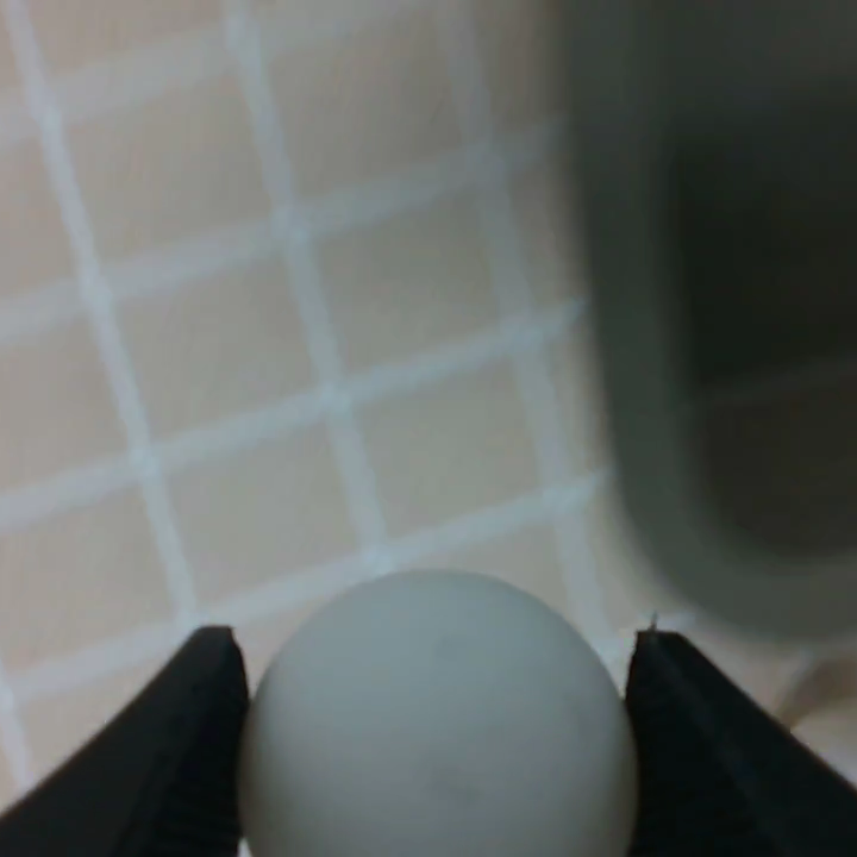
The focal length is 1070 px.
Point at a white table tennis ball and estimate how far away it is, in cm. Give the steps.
Location: (438, 739)
Opposite edges: (249, 714), (625, 714)
Size in pixels = 625 - 249 = 376 px
True size ~ 3.7 cm
Depth = focal length * true size / size in pixels = 1070 * 3.7 / 376 = 10.5 cm
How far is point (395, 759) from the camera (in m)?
0.097
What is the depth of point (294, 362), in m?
0.255
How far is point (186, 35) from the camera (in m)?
0.244
